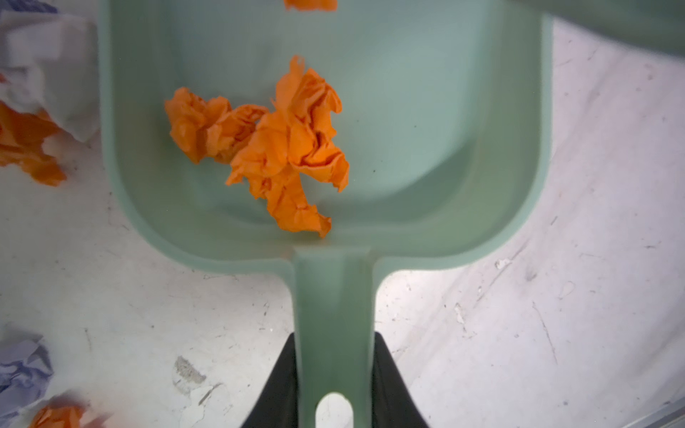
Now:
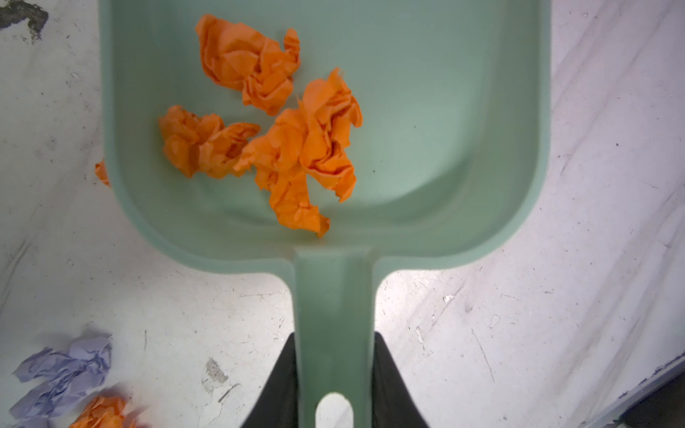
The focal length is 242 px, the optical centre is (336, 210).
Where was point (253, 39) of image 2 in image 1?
out of view
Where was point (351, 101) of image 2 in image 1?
moved
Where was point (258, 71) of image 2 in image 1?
out of view
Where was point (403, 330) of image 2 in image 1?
[436, 308]
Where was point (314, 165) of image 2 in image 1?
moved
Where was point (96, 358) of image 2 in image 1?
[23, 369]
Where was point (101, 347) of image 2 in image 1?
[26, 356]
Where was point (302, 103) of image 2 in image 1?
moved
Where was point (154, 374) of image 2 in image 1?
[111, 378]
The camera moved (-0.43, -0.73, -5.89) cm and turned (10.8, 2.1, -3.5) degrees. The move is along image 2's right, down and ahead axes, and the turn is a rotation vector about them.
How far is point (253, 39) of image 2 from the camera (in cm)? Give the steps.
In image 1: out of view, so can't triangulate
Depth: about 8.3 cm
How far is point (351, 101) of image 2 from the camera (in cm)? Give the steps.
In image 1: it moved, so can't triangulate
Depth: about 8.4 cm
